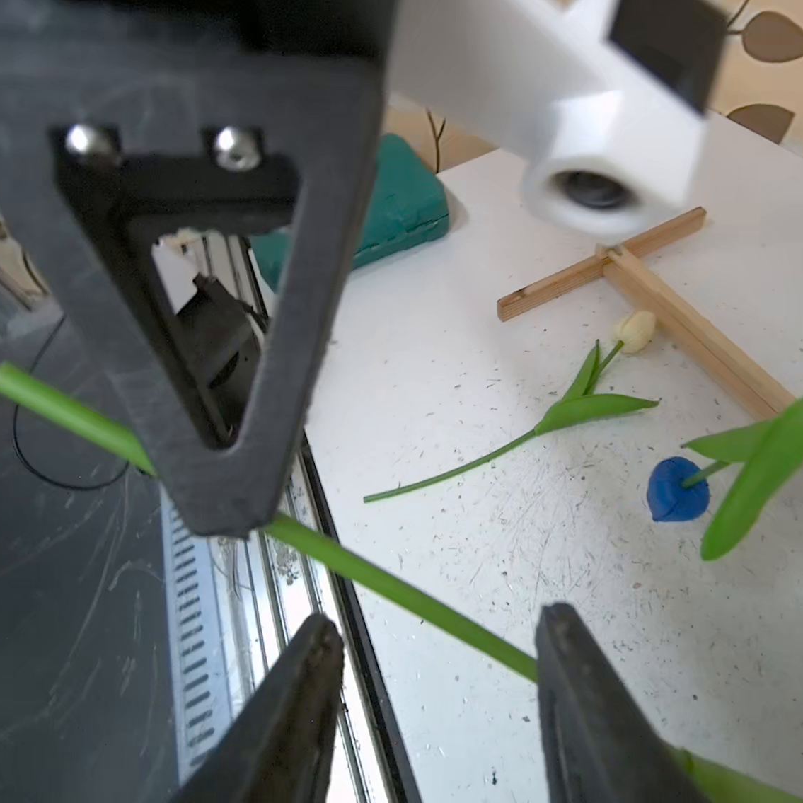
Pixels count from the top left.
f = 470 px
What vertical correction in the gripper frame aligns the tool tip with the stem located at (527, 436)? 6.0 in down.
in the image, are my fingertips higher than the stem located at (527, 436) No.
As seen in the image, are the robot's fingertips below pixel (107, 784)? No.
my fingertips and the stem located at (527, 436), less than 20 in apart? Yes.
